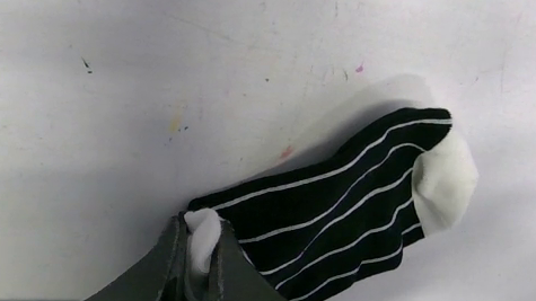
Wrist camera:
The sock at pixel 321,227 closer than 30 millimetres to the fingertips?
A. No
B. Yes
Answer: A
